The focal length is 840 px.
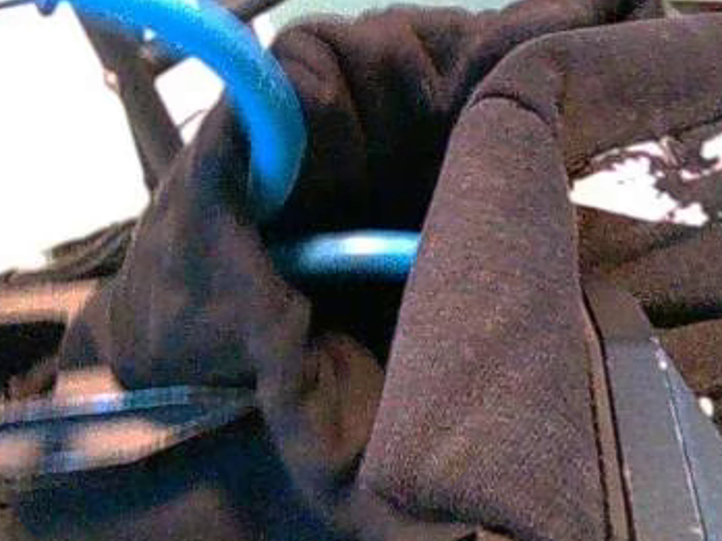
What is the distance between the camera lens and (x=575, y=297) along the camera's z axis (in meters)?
0.08

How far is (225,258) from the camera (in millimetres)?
108

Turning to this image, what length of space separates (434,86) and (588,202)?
0.03 meters

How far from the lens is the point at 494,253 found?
8.4 centimetres

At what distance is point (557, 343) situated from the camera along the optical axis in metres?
0.08

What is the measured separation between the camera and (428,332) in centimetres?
7.8

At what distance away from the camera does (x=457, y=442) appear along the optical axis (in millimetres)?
69

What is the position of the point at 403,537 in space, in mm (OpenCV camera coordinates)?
(4, 21, 69)

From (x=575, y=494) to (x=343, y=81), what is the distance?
0.227 ft

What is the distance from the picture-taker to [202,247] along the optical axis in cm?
11.2

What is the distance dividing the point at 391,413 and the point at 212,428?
0.07 m

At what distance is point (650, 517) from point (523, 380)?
0.01 metres

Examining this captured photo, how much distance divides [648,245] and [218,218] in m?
0.06

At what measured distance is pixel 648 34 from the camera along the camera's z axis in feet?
0.44

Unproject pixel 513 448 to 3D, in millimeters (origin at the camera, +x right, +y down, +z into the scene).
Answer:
(13, 14, 69)

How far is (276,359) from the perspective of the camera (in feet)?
0.35

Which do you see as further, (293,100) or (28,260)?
(28,260)

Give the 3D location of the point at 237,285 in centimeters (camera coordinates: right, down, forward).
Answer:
(-1.5, 0.1, 10.7)

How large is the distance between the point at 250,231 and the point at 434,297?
0.117ft
